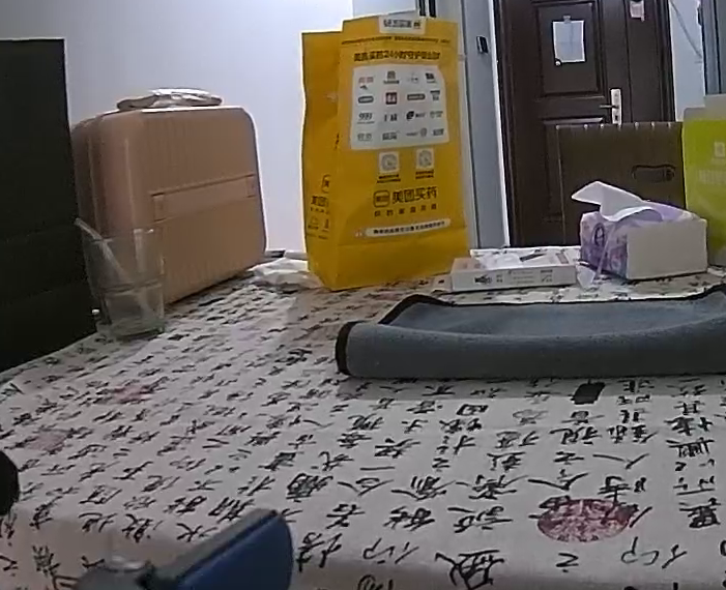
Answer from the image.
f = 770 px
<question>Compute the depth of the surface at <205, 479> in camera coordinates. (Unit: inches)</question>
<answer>I'd estimate 15.9 in.</answer>
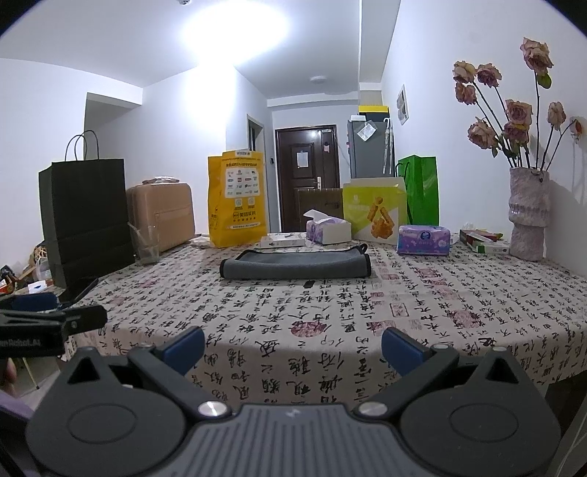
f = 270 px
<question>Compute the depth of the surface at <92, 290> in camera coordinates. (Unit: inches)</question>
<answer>I'd estimate 18.8 in.</answer>
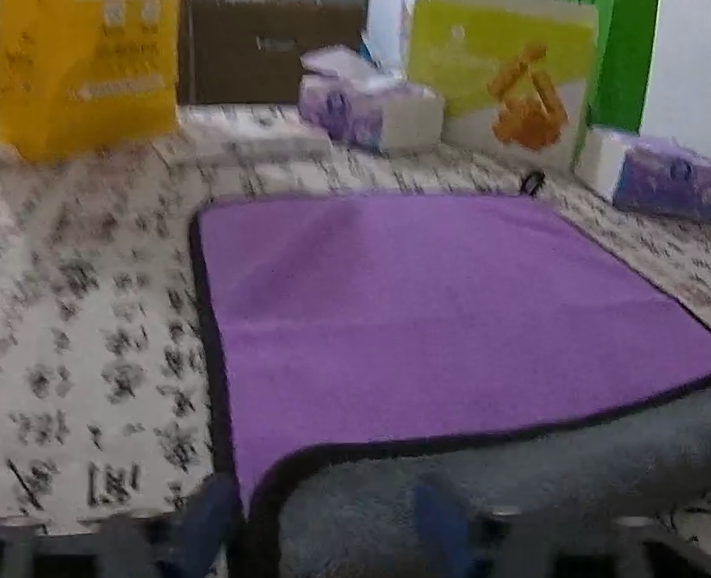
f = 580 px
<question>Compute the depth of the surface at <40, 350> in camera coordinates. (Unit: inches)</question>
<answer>I'd estimate 8.9 in.</answer>
